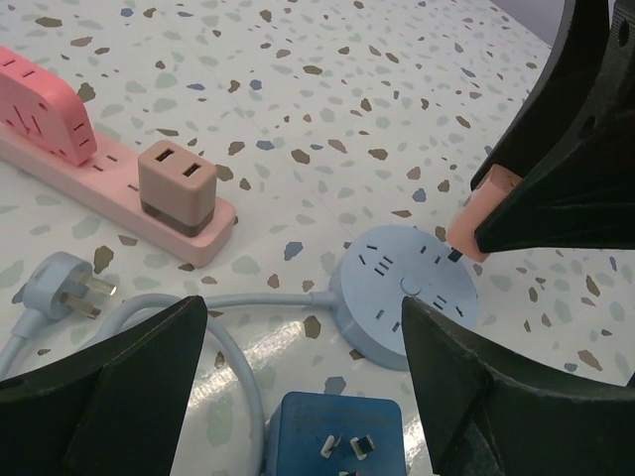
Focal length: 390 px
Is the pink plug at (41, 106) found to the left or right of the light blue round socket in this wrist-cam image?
Left.
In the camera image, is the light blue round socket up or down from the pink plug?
Down.
